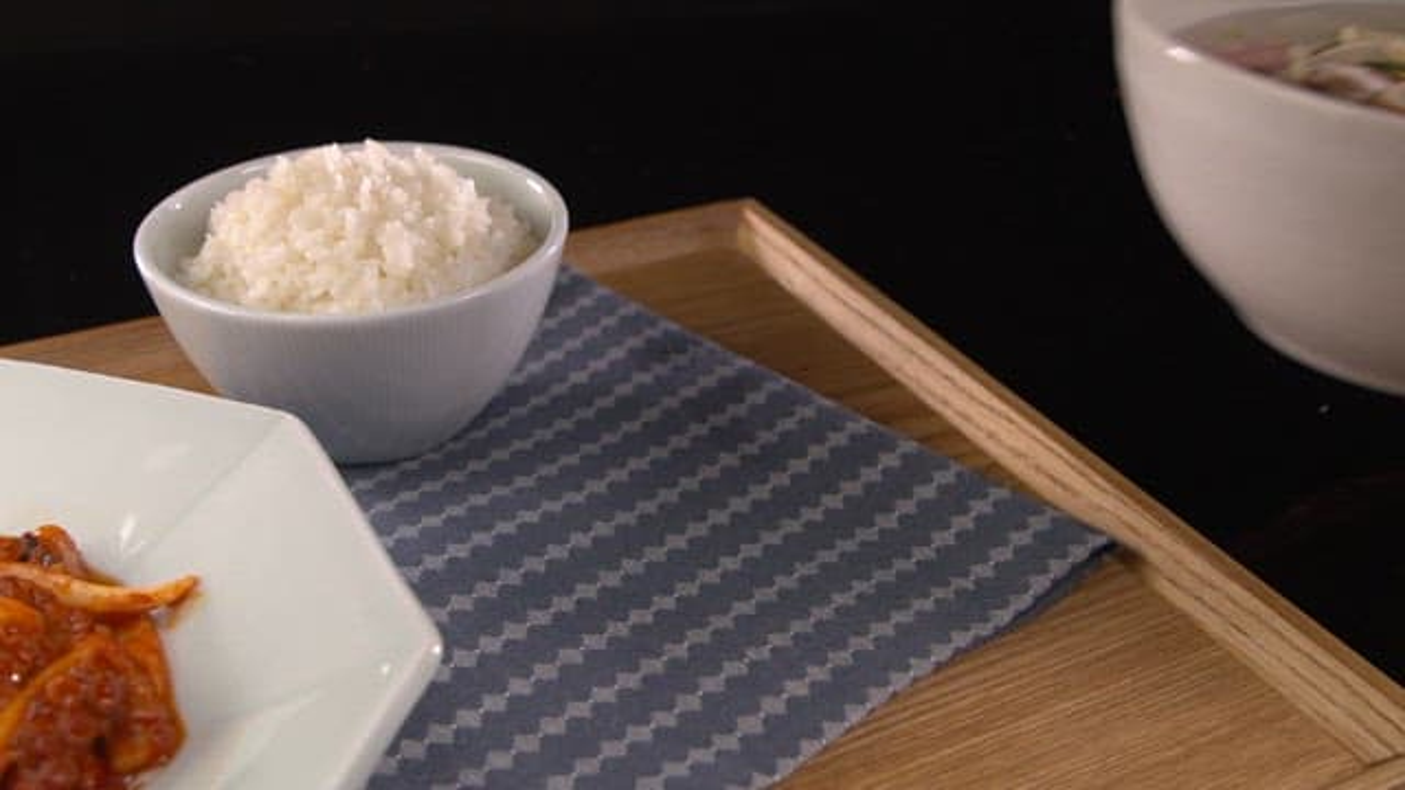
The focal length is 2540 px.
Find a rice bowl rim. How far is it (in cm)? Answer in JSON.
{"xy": [369, 317], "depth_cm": 63.3}
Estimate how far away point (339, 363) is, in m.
0.642
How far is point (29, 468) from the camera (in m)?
0.617
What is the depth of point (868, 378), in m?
0.719
